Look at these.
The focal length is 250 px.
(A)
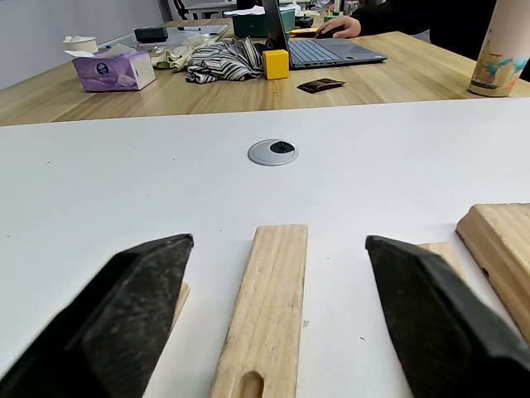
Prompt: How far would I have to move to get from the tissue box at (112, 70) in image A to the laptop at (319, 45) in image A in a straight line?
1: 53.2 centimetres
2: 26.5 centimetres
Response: 1

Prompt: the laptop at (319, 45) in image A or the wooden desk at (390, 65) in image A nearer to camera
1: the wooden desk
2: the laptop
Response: 1

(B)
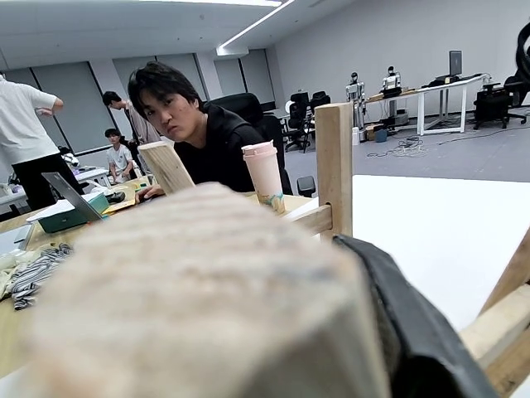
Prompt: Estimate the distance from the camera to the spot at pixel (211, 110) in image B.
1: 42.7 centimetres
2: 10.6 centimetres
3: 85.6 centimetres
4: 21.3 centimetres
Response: 3

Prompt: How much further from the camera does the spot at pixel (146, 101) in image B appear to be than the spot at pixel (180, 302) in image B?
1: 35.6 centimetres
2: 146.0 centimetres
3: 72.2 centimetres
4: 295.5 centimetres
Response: 3

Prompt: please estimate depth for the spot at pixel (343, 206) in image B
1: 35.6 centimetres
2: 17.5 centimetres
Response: 2

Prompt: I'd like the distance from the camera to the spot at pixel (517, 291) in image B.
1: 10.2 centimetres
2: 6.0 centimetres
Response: 1

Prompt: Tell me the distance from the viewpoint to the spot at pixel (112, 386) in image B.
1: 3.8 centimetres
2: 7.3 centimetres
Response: 1

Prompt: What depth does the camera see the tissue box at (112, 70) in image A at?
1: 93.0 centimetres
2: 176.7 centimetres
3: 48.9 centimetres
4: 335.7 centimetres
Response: 3

